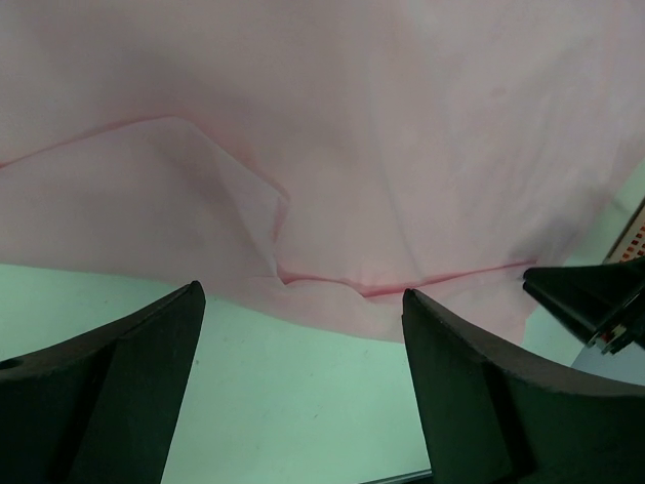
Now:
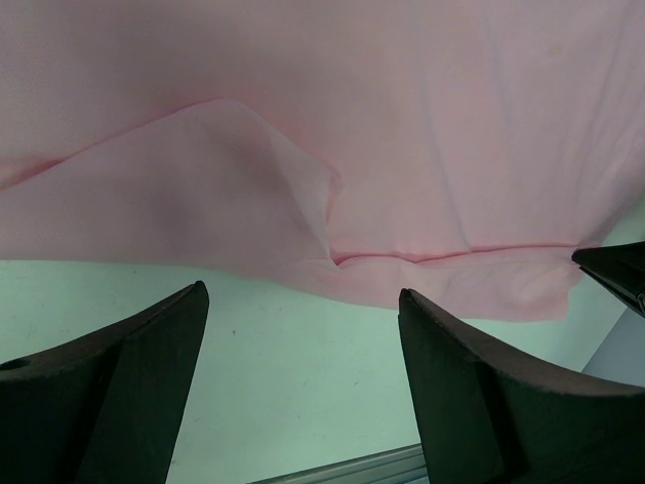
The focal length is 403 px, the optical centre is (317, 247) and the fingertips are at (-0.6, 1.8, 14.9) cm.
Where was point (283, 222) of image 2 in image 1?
[234, 241]
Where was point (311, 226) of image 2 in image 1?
[257, 243]
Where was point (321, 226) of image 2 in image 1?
[268, 244]
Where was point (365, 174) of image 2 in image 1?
[315, 202]
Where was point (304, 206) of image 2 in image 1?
[250, 224]
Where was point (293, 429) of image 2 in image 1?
[252, 459]
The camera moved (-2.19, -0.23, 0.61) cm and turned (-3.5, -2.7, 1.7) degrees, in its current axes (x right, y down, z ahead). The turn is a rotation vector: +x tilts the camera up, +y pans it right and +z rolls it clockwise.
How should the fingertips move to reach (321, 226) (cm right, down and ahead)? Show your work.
In image 1: (268, 244)
Lens distortion: small
With the camera's turn undone = (268, 244) rotated by (3.5, 2.7, -1.7) degrees = (287, 221)
Disparity in x = 287 − 321 = -34 px
Pixels from centre = 287 − 317 = -30 px
Depth = (focal length × move right − pixels from centre × move ahead) / disparity = (403 × (-2.19) − (-30) × 0.61) / (-34) = (-882.57 − (-18.3)) / (-34) = -864.27 / (-34) = 25.4 cm
Right of the camera = (x − centre x) × depth / focal length = (321 − 317) × 25.4 / 403 = 0.3 cm
Down from the camera = (y − centre y) × depth / focal length = (226 − 247) × 25.4 / 403 = -1.3 cm
Offset = (right, down, depth) − fingertips = (0.3, -1.3, 25.4) − (-0.6, 1.8, 14.9) = (0.9, -3.1, 10.5) cm
Would closing now pinch that exact spot? no
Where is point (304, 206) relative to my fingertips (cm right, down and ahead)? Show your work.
In image 1: (250, 224)
Lens distortion: small
With the camera's turn undone = (250, 224) rotated by (3.5, 2.7, -1.7) degrees = (268, 201)
Disparity in x = 268 − 304 = -36 px
Pixels from centre = 268 − 317 = -49 px
Depth = (focal length × move right − pixels from centre × move ahead) / disparity = (403 × (-2.19) − (-49) × 0.61) / (-36) = (-882.57 − (-29.89)) / (-36) = -852.68 / (-36) = 23.7 cm
Right of the camera = (x − centre x) × depth / focal length = (304 − 317) × 23.7 / 403 = -0.8 cm
Down from the camera = (y − centre y) × depth / focal length = (206 − 247) × 23.7 / 403 = -2.4 cm
Offset = (right, down, depth) − fingertips = (-0.8, -2.4, 23.7) − (-0.6, 1.8, 14.9) = (-0.2, -4.2, 8.8) cm
Would closing now pinch that exact spot? no
